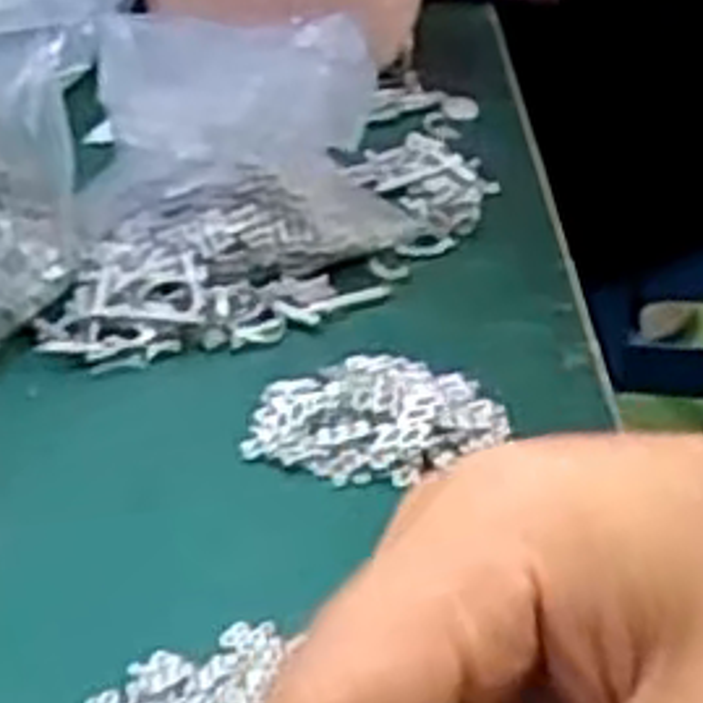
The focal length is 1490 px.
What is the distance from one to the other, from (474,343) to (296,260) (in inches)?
2.66

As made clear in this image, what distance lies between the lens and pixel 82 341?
1.417 feet

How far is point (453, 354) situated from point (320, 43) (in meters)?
0.10

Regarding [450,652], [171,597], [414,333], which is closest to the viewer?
[450,652]

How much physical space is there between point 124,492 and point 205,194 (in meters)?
0.13

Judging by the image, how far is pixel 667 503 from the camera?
20.5 centimetres

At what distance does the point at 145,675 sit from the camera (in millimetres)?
306

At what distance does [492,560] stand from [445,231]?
321 mm

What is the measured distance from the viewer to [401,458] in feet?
1.24

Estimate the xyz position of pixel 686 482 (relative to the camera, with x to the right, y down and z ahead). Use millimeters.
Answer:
(48, 19, 210)

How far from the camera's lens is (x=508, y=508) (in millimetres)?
204

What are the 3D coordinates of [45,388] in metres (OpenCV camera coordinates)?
(-0.085, 0.010, 0.420)

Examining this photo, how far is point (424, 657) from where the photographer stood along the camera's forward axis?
0.642 ft

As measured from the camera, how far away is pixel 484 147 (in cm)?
60.1

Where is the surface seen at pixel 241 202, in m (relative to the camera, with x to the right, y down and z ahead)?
(-0.034, -0.047, 0.474)

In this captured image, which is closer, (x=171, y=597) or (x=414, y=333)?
(x=171, y=597)

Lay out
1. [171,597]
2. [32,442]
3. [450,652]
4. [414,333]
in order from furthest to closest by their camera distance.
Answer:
[414,333]
[32,442]
[171,597]
[450,652]

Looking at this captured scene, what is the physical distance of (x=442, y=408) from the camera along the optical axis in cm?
39.2

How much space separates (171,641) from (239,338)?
5.33 inches

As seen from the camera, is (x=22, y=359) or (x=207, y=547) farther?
(x=22, y=359)

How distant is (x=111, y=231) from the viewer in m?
0.48

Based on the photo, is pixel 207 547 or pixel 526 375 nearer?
pixel 207 547

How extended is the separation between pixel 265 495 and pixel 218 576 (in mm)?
36
